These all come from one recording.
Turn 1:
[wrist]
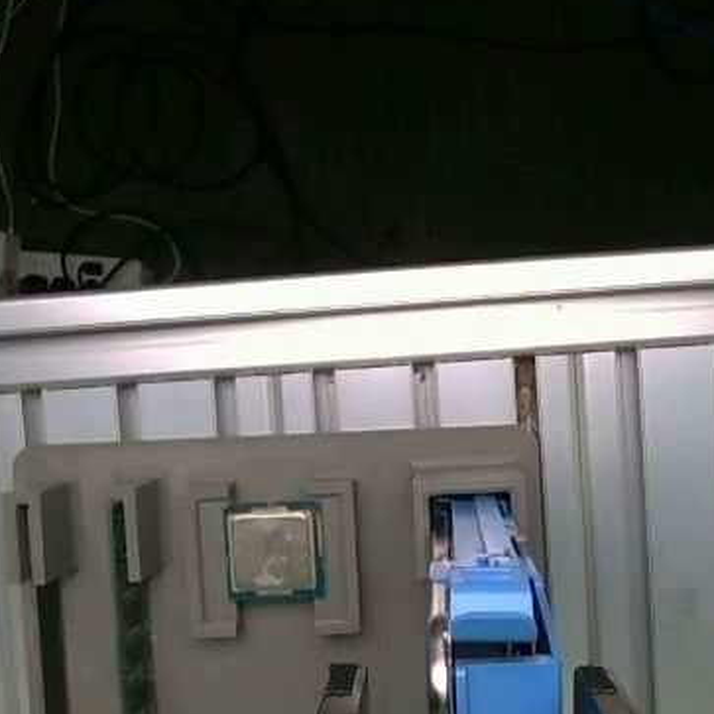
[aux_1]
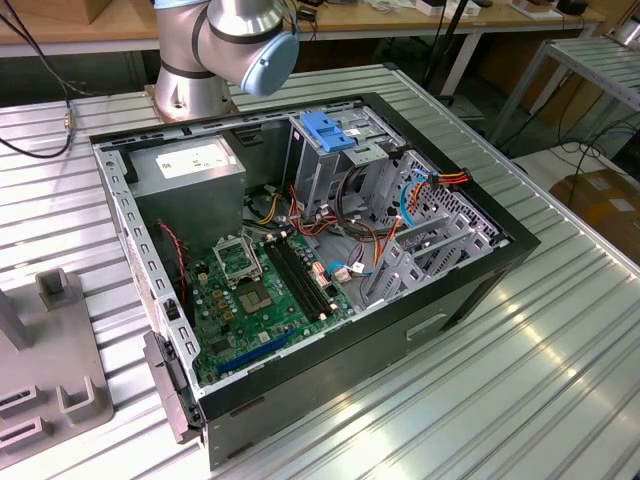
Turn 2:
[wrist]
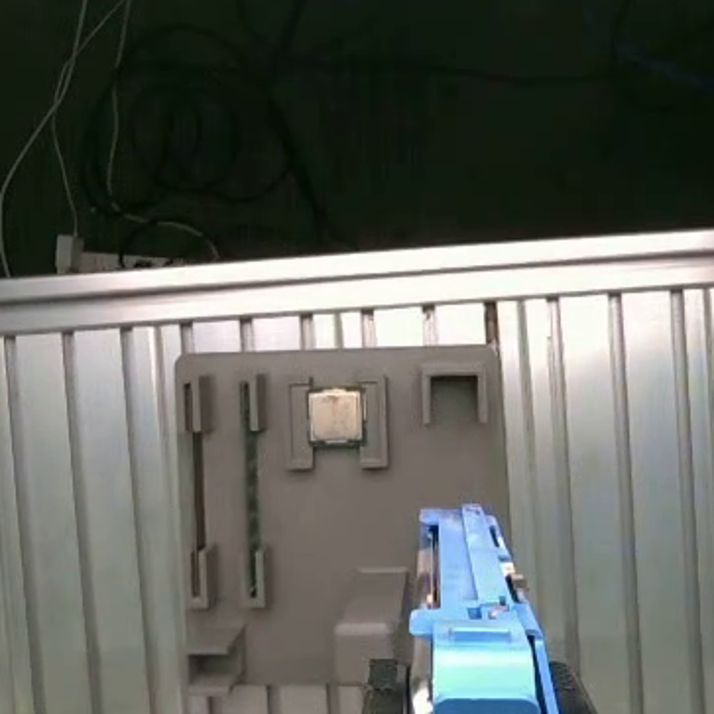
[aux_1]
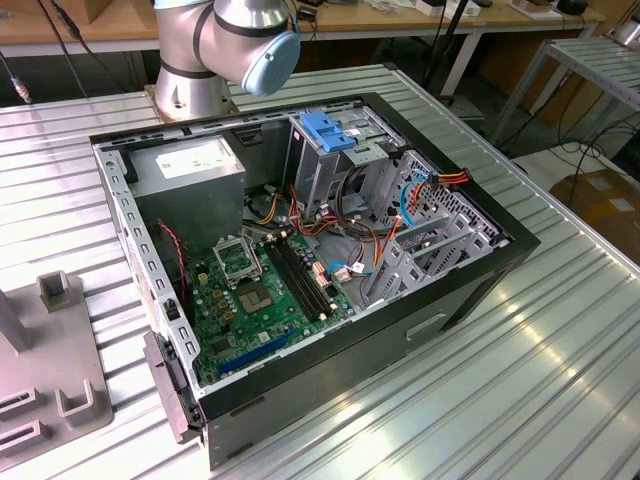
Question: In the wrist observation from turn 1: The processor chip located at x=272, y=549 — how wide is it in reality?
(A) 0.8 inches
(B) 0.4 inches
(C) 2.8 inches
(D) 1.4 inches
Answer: (D) 1.4 inches

